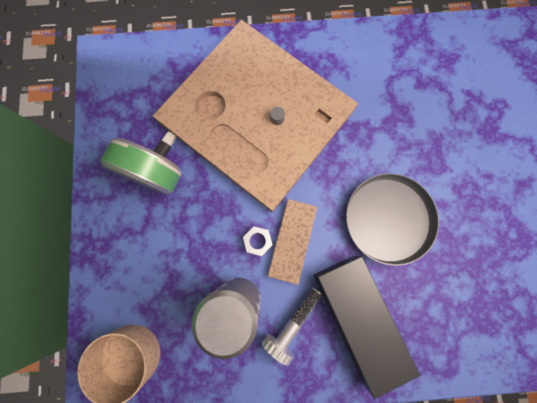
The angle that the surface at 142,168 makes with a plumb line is 63 deg.
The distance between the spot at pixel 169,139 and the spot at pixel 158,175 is 9 cm.
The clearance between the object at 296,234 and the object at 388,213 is 4 cm.
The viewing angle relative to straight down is 10 deg.
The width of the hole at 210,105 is 4 cm.
